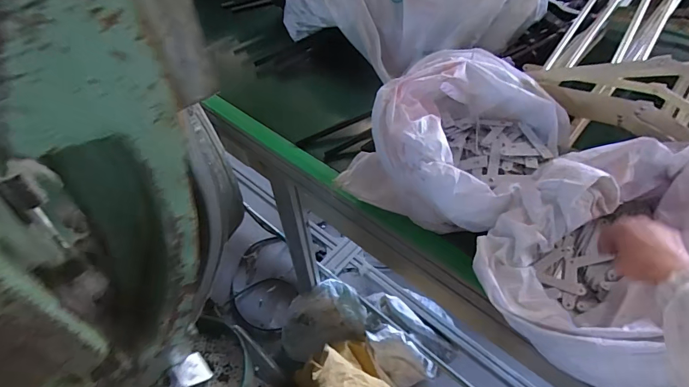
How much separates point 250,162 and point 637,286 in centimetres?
87.7

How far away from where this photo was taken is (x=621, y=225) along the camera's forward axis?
1.587 ft

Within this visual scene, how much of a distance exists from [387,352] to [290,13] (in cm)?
106.6

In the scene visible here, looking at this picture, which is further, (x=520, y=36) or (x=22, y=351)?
(x=520, y=36)

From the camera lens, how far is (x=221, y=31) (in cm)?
166.5

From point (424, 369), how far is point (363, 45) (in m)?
0.976

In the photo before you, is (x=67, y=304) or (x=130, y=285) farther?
(x=130, y=285)

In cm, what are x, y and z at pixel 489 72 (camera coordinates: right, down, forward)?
(24.6, -20.6, 67.1)

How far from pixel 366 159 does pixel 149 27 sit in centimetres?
62.0

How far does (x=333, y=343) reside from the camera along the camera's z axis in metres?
1.392

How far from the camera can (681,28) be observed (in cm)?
106.3

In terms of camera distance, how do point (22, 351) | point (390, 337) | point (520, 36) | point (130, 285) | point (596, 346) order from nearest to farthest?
point (22, 351) < point (130, 285) < point (596, 346) < point (520, 36) < point (390, 337)

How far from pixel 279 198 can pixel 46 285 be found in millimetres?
884

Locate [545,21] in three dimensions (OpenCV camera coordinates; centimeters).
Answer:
(46.7, -40.1, 92.0)

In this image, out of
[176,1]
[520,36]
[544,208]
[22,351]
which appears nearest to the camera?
[176,1]

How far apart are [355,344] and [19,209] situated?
121.9 cm

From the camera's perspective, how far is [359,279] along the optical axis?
1.474 m

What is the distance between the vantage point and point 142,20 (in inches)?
4.88

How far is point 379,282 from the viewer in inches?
55.06

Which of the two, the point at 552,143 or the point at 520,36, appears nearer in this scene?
the point at 552,143

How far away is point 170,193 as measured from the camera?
0.166 meters

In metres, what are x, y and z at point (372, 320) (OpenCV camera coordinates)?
(0.093, 0.430, 1.340)

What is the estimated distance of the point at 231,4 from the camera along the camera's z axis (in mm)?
1197
